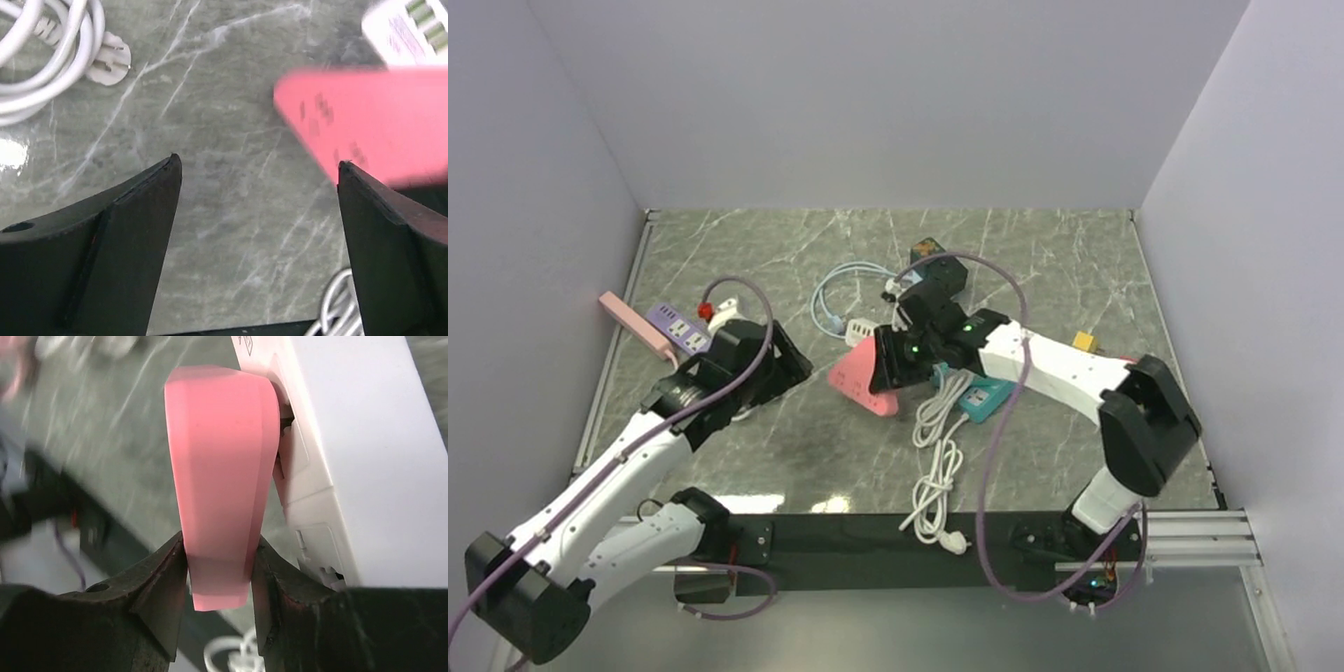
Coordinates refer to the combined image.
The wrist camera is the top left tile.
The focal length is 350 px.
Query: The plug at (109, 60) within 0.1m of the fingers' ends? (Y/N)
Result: N
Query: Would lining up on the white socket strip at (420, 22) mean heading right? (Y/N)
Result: Y
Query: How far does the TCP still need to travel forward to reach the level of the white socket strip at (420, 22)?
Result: About 113mm
